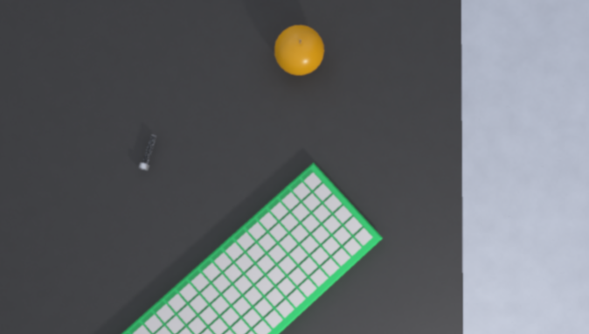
Q: What's the camera's distance to the point at 567,196?
A. 89.8cm
B. 164.9cm
A: B.
Q: From the camera, how far is the keyboard @ 246,288?
A. 93.2cm
B. 48.5cm
A: A.
Q: Quick one: the point at 329,219 or the point at 503,324, which is farther out from the camera?
A. the point at 329,219
B. the point at 503,324
A: B.
Q: The point at 576,333 closer than the point at 278,128?
A. Yes
B. No
A: B.
